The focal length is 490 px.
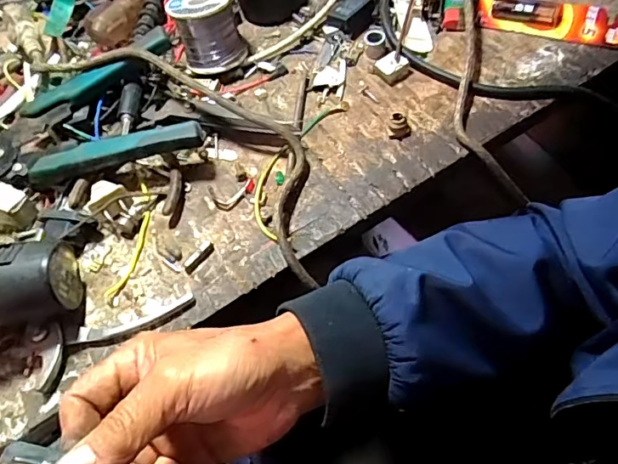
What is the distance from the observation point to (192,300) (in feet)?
1.064

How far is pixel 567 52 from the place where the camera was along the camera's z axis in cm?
39.6

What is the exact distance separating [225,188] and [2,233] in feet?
0.557

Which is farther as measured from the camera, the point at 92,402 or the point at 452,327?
the point at 452,327

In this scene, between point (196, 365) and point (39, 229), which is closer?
point (196, 365)

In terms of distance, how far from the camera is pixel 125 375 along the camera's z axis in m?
0.270

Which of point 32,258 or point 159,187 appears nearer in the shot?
point 32,258

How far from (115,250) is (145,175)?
6.3cm

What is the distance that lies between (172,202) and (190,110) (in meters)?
0.080

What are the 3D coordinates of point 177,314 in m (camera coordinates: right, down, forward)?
(-0.085, 0.054, 0.322)

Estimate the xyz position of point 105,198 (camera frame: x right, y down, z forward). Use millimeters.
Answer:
(-142, -23, 353)

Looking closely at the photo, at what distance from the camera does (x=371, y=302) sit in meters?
0.298

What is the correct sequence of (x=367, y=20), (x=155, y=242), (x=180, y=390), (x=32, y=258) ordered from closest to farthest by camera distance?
1. (x=180, y=390)
2. (x=32, y=258)
3. (x=155, y=242)
4. (x=367, y=20)

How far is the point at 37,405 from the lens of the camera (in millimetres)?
308

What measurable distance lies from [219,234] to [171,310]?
6.1 cm

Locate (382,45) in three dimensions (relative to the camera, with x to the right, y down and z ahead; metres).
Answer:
(0.061, -0.155, 0.412)

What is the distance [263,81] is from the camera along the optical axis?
0.415 meters

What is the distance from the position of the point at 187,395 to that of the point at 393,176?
0.664 ft

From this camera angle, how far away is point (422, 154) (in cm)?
36.1

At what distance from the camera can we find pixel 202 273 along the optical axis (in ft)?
1.103

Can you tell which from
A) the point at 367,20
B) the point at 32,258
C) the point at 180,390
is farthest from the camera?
the point at 367,20

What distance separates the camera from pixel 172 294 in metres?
0.331

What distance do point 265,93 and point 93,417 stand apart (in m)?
0.269
